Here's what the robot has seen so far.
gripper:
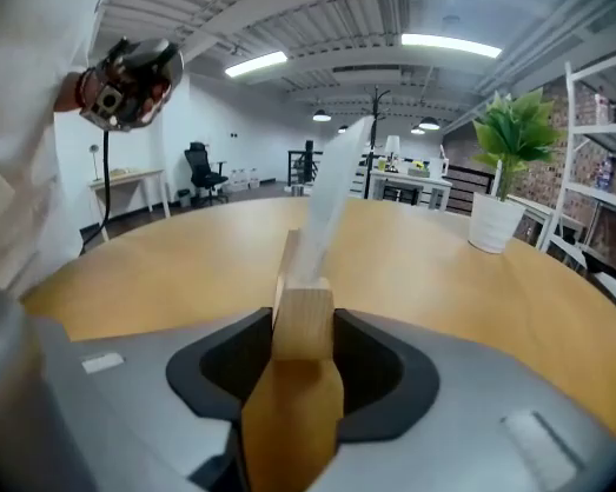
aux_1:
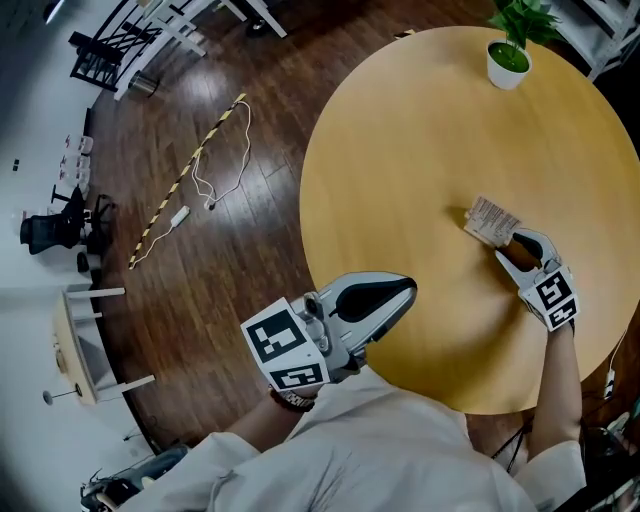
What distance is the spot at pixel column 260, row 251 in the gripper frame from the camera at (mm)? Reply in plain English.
The range from the camera to the spot at pixel column 260, row 251 in the gripper frame is 301mm.
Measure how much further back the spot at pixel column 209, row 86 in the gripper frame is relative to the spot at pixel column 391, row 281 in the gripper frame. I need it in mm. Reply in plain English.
The spot at pixel column 209, row 86 in the gripper frame is more remote from the camera than the spot at pixel column 391, row 281 in the gripper frame by 2935mm.
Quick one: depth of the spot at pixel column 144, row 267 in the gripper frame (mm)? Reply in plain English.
In camera coordinates, the spot at pixel column 144, row 267 in the gripper frame has a depth of 231mm.
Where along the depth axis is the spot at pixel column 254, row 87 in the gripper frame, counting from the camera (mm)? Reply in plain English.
Relative to the camera, the spot at pixel column 254, row 87 in the gripper frame sits at a depth of 4304mm.
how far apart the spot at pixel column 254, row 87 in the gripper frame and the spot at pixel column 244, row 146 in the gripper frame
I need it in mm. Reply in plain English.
The distance of the spot at pixel column 254, row 87 in the gripper frame from the spot at pixel column 244, row 146 in the gripper frame is about 2062mm.
